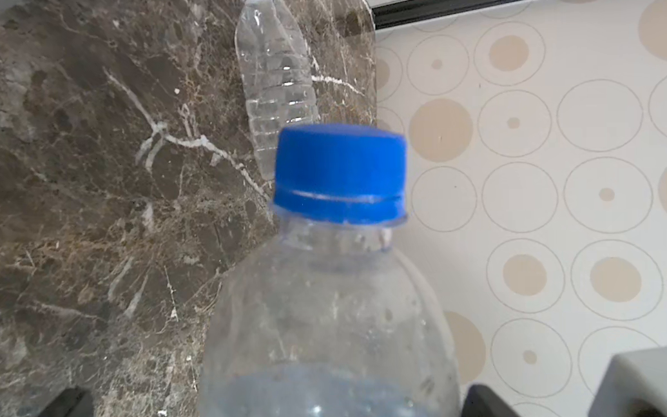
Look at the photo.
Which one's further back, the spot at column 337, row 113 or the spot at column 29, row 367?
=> spot at column 337, row 113
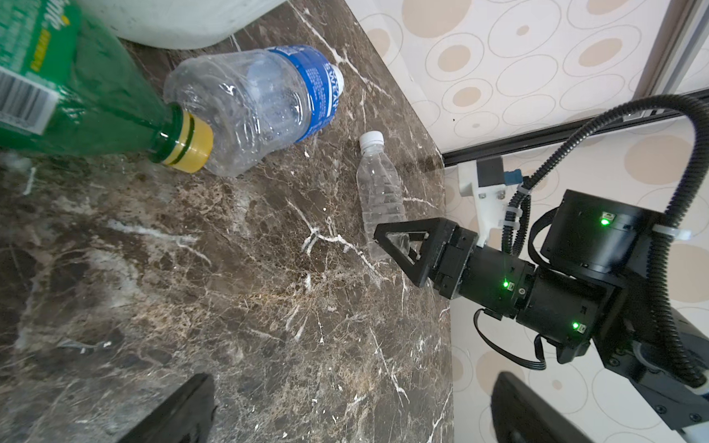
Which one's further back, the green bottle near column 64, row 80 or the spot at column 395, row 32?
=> spot at column 395, row 32
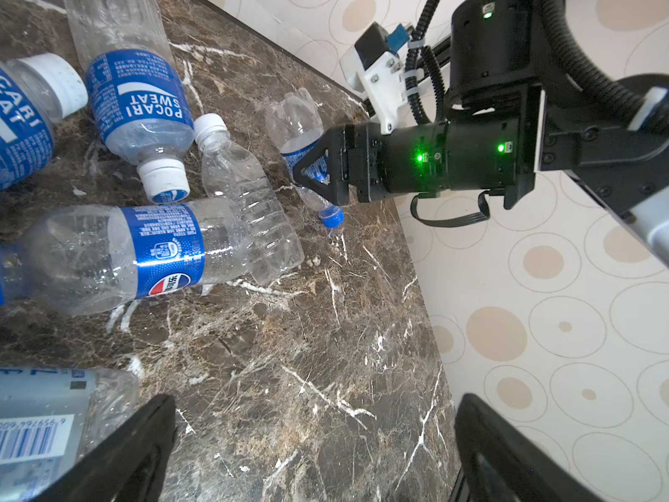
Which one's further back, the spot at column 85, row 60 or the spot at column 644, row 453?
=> spot at column 644, row 453
